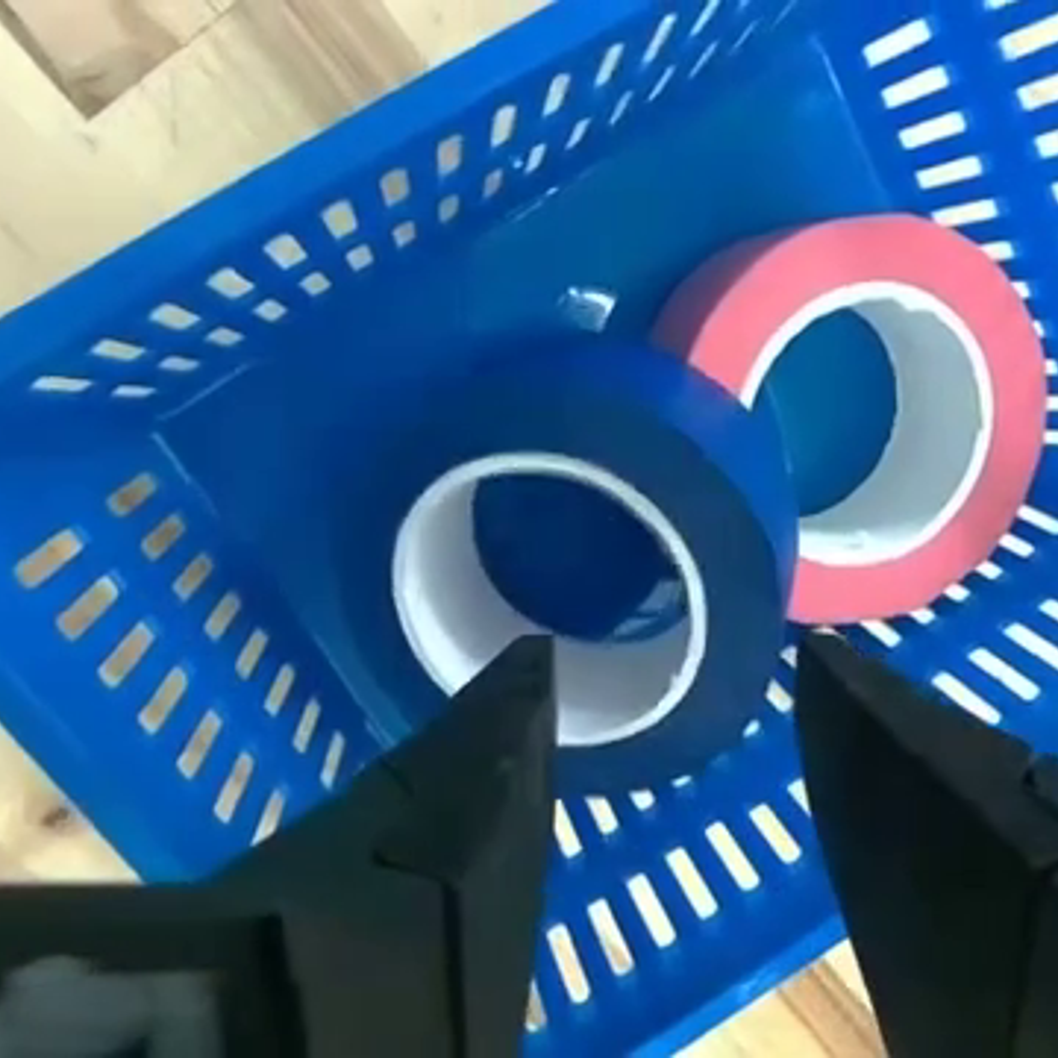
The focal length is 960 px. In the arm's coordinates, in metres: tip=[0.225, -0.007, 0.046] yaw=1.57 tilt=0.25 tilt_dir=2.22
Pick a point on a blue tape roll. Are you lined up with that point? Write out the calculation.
Blue tape roll: at (686, 483)
Going straight down, the gripper lands at: (612, 578)
Gap right in the image ≈ 0.001 m
Gap up in the image ≈ 0.022 m
Image right, in the arm's axes = (cos(yaw), sin(yaw)) = (cos(1.57), sin(1.57)) = (0.001, 1.000)
Image up, in the arm's axes = (-sin(yaw), cos(yaw)) = (-1.000, 0.001)
Move = gap right · image right + gap up · image up = 0.001 · (0.001, 1.000) + 0.022 · (-1.000, 0.001) = (-0.022, 0.001) m
New position = tip + move = (0.225, -0.007) + (-0.022, 0.001) = (0.203, -0.006) m
Length of the move = √((-0.022)² + 0.001²) = 0.022 m
Lined up (within 0.02 m)? 0.022 ≥ 0.02, so no
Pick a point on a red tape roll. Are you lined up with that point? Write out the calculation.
Red tape roll: at (965, 336)
Going straight down, the gripper lands at: (612, 578)
Gap right in the image ≈ 0.050 m
Gap up in the image ≈ 0.039 m
Image right, in the arm's axes = (cos(yaw), sin(yaw)) = (cos(1.57), sin(1.57)) = (0.001, 1.000)
Image up, in the arm's axes = (-sin(yaw), cos(yaw)) = (-1.000, 0.001)
Move = gap right · image right + gap up · image up = 0.050 · (0.001, 1.000) + 0.039 · (-1.000, 0.001) = (-0.039, 0.050) m
New position = tip + move = (0.225, -0.007) + (-0.039, 0.050) = (0.186, 0.043) m
Length of the move = √((-0.039)² + 0.050²) = 0.063 m
Lined up (within 0.02 m)? 0.063 ≥ 0.02, so no
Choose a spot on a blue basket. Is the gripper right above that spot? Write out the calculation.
Blue basket: at (24, 483)
Going straight down, the gripper lands at: (612, 578)
Gap right in the image ≈ -0.077 m
Gap up in the image ≈ 0.021 m
Image right, in the arm's axes = (cos(yaw), sin(yaw)) = (cos(1.57), sin(1.57)) = (0.001, 1.000)
Image up, in the arm's axes = (-sin(yaw), cos(yaw)) = (-1.000, 0.001)
Move = gap right · image right + gap up · image up = -0.077 · (0.001, 1.000) + 0.021 · (-1.000, 0.001) = (-0.021, -0.077) m
New position = tip + move = (0.225, -0.007) + (-0.021, -0.077) = (0.204, -0.084) m
Length of the move = √((-0.021)² + (-0.077)²) = 0.080 m
Lined up (within 0.02 m)? 0.080 ≥ 0.02, so no
